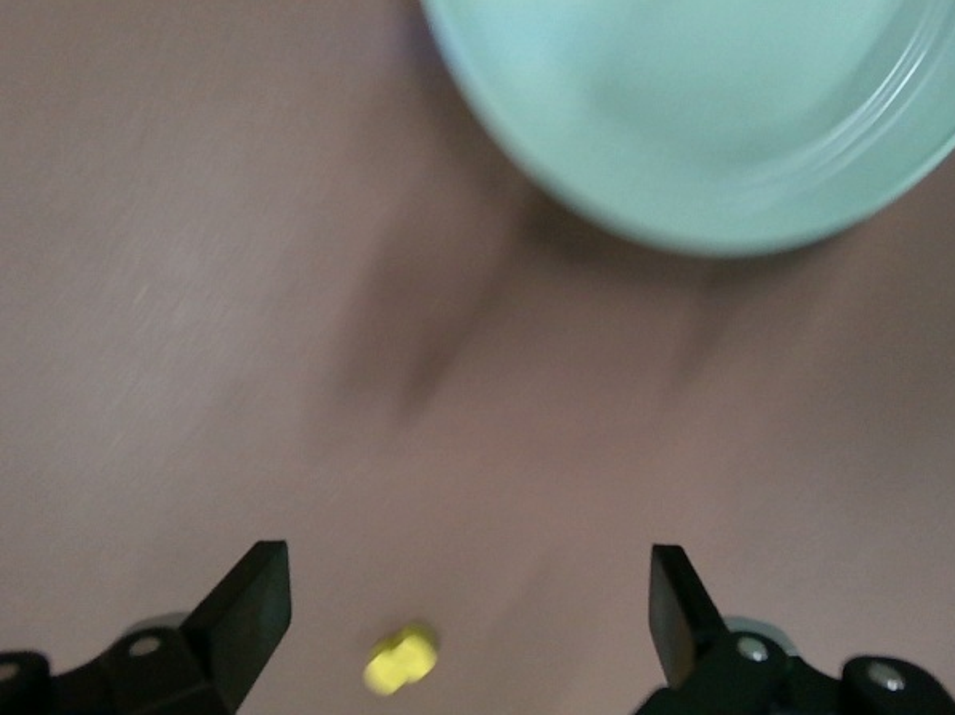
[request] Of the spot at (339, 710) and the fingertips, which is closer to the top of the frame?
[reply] The fingertips
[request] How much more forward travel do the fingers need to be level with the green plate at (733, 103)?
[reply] Roughly 54 mm
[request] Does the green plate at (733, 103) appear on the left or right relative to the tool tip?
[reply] Right
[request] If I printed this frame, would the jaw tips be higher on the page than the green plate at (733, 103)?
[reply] No
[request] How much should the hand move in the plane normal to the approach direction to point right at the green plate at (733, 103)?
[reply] Right by 83 mm, then up by 130 mm
